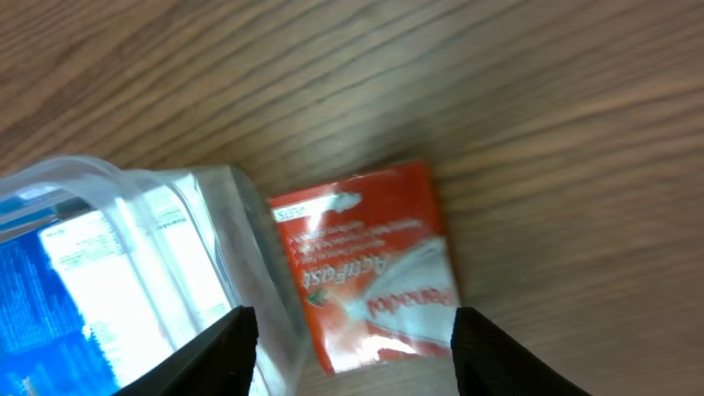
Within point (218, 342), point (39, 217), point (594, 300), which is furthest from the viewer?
point (594, 300)

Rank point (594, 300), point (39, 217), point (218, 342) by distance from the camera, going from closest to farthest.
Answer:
point (218, 342), point (39, 217), point (594, 300)

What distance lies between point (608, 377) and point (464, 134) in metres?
0.146

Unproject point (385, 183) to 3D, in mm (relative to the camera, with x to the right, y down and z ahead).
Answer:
(15, -6, 148)

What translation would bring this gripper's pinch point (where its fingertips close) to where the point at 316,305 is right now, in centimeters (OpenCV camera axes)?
(-1.5, 1.5, 6.7)

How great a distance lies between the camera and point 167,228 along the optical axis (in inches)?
5.98

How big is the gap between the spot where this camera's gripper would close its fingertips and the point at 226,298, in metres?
0.082

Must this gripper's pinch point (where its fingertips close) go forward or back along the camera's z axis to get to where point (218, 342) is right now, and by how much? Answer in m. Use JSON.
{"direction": "back", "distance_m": 0.022}

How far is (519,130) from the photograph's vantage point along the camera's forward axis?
164 mm

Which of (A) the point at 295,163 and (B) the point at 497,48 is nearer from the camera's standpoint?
(B) the point at 497,48

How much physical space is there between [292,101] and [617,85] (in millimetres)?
147

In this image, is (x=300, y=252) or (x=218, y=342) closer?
(x=218, y=342)

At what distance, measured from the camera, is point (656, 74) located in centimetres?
15.2

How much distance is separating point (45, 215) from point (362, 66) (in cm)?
15.6

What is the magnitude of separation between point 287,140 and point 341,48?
5.1 centimetres

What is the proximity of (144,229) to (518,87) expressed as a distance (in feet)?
0.578

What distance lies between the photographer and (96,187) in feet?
0.480

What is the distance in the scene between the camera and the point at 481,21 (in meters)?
0.157

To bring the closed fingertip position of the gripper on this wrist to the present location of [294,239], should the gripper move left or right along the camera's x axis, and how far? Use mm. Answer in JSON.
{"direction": "left", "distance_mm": 24}

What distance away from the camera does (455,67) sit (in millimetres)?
163

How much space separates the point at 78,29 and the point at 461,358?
0.231m

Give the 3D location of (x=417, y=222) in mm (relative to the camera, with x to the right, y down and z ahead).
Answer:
(29, 11, 149)

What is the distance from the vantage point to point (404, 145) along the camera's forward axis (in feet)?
0.566

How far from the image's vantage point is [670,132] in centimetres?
15.6

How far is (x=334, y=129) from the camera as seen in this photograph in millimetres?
176

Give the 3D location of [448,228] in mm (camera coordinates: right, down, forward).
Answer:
(49, 16, 178)

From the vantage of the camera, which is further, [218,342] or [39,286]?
[39,286]
